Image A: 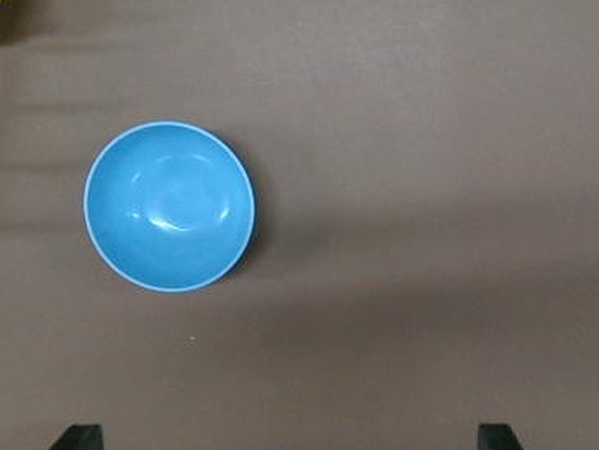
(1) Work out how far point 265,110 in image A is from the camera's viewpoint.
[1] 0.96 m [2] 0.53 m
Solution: [2] 0.53 m
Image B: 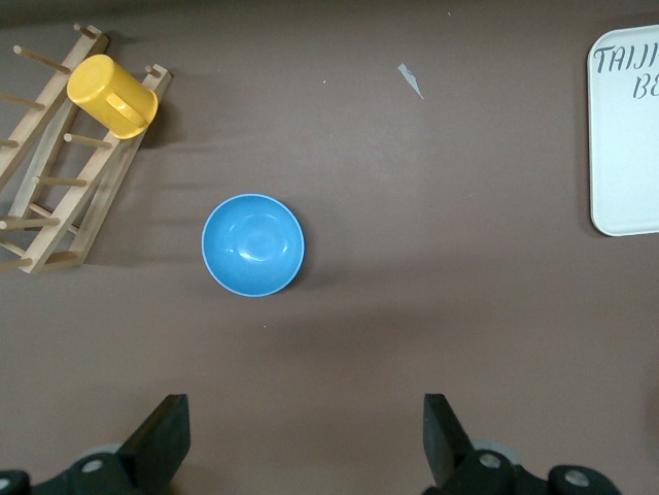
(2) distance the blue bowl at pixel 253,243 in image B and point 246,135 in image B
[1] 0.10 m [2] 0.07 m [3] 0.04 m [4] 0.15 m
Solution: [4] 0.15 m
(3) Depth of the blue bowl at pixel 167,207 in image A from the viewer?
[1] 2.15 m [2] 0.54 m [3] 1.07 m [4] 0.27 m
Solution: [2] 0.54 m
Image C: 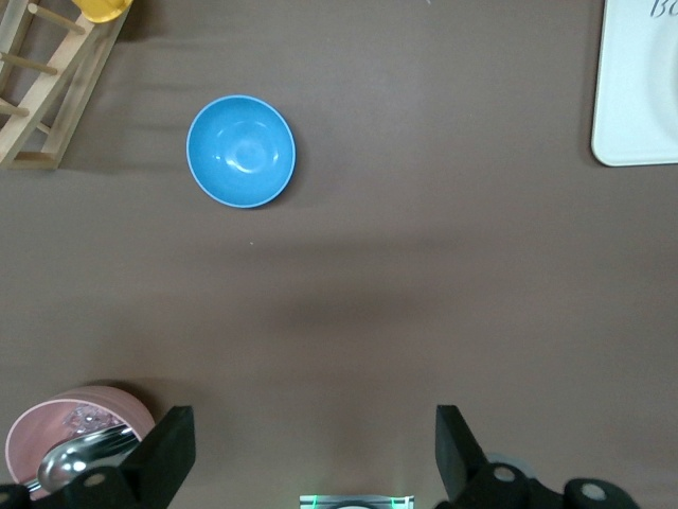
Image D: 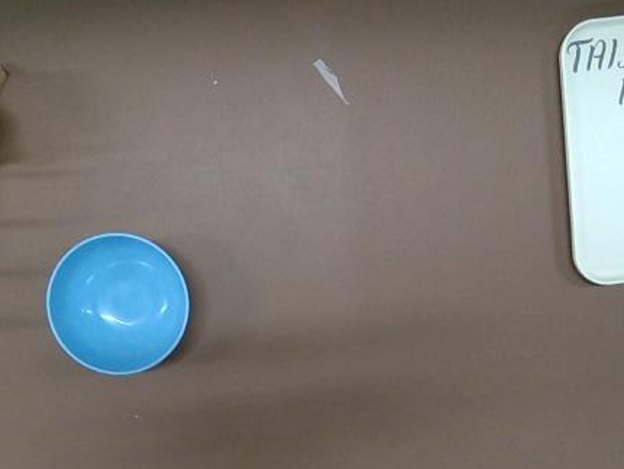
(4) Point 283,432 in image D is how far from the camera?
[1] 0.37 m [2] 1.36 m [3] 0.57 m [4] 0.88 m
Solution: [3] 0.57 m
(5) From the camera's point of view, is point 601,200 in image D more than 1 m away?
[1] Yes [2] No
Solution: [2] No
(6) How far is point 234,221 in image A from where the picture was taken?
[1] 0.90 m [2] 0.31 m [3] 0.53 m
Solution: [3] 0.53 m
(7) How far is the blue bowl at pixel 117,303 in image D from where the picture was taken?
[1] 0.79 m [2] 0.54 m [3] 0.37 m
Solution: [2] 0.54 m
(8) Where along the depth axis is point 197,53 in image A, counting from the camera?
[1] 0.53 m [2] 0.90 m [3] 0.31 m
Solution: [1] 0.53 m
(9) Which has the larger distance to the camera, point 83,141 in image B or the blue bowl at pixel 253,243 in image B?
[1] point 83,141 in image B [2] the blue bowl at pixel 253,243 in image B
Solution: [2] the blue bowl at pixel 253,243 in image B
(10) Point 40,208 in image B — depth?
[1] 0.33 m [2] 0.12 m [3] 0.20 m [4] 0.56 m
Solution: [4] 0.56 m
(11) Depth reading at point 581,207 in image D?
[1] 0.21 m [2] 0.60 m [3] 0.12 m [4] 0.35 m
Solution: [2] 0.60 m
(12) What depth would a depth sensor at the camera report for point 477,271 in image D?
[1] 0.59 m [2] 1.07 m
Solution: [1] 0.59 m
